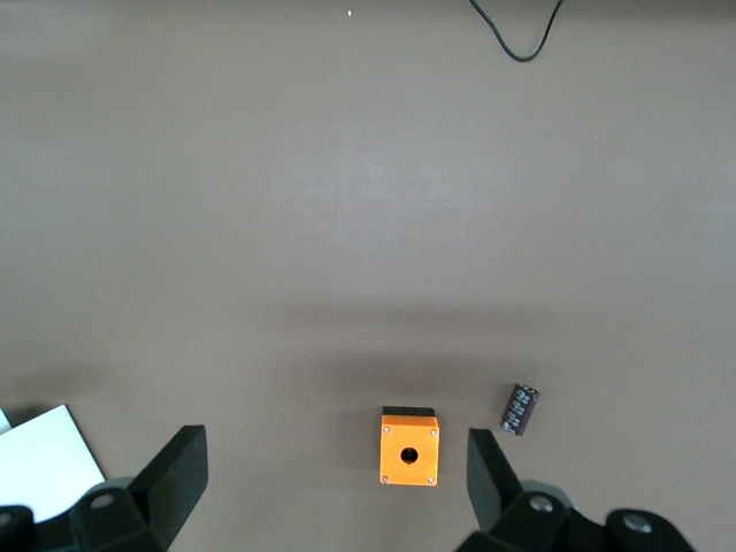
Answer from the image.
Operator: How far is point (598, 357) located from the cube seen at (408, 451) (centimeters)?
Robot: 28
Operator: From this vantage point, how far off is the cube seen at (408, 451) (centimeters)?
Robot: 57
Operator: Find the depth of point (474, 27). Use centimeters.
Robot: 56
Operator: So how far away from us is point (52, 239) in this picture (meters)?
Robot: 0.61
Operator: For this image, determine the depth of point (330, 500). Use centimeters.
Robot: 63
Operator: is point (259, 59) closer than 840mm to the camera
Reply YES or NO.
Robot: YES.
